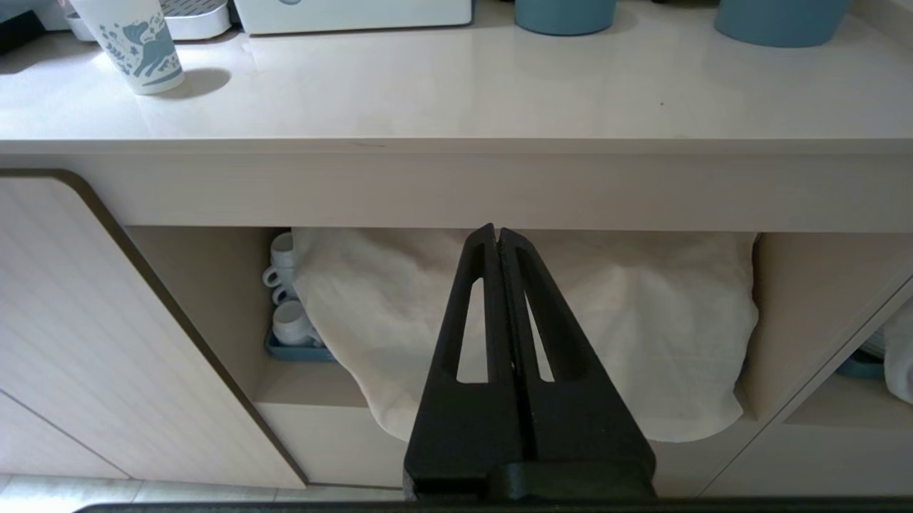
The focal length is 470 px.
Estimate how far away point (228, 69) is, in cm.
50.4
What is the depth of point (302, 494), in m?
0.994
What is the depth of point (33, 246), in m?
0.501
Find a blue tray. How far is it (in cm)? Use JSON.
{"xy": [289, 353], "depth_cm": 79.7}
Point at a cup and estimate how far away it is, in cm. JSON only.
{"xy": [125, 22], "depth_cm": 41.7}
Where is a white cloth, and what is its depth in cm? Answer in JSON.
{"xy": [654, 287], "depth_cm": 65.3}
